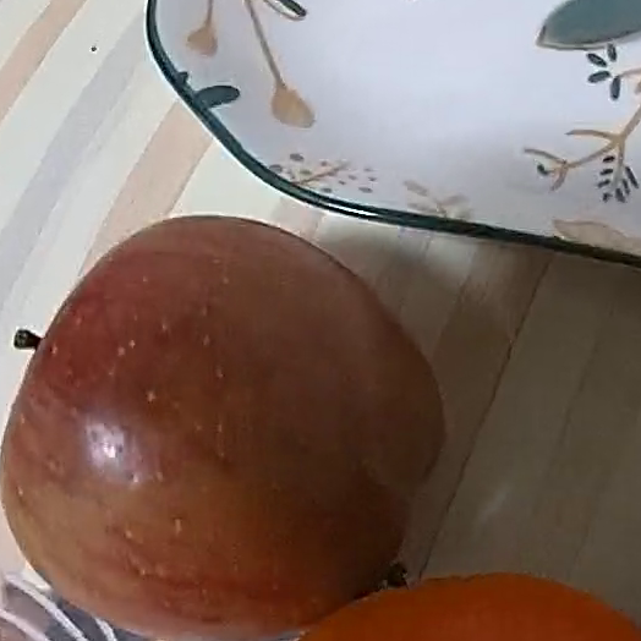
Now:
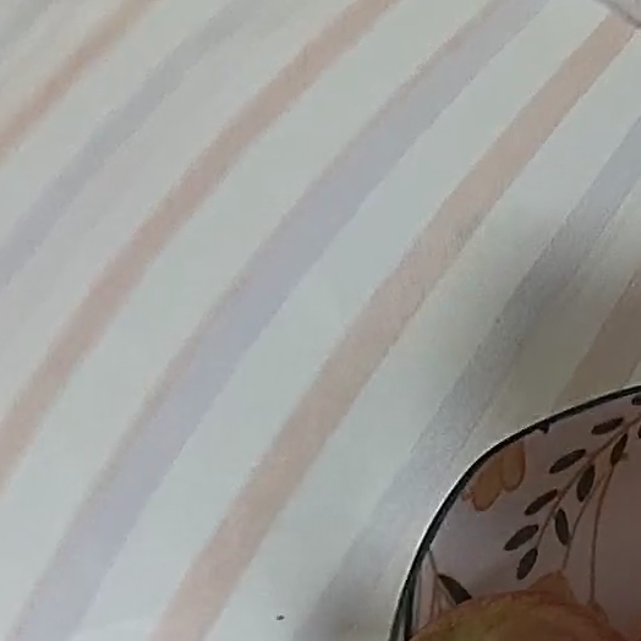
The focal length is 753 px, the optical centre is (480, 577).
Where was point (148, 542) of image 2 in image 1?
out of view
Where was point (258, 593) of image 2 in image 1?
[76, 38]
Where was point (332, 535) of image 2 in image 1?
out of view
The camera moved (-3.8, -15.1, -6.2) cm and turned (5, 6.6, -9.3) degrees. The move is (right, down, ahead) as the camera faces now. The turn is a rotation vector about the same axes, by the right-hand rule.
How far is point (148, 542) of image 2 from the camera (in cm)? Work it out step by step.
In image 1: out of view, so can't triangulate
Depth ≈ 19.7 cm
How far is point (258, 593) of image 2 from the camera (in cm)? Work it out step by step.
In image 1: (76, 38)
Lens distortion: too large to triangulate
Depth ≈ 20.2 cm
